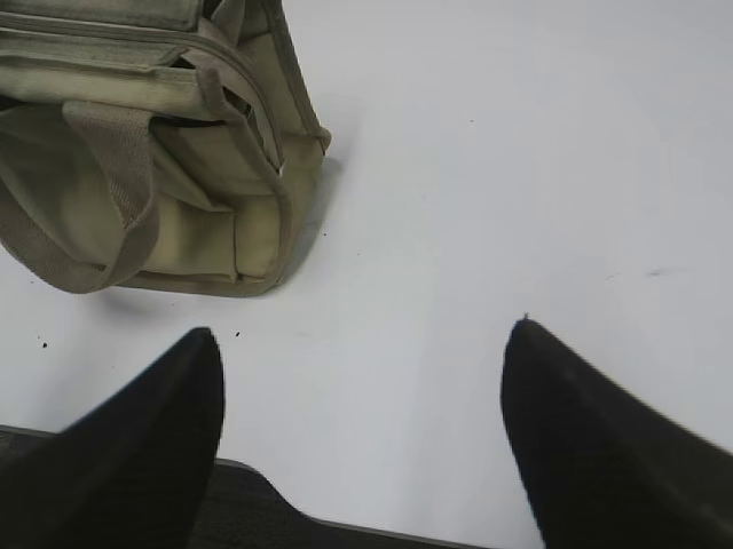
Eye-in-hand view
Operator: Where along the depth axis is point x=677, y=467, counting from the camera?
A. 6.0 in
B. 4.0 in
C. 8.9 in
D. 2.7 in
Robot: D
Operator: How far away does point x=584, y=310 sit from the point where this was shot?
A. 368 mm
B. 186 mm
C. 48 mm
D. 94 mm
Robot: A
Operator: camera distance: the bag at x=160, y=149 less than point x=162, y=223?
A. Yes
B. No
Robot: A
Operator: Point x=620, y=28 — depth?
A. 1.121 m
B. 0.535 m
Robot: B
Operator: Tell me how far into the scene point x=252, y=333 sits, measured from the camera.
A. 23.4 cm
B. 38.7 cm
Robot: B
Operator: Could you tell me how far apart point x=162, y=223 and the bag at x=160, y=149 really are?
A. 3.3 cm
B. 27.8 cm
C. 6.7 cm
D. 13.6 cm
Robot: C
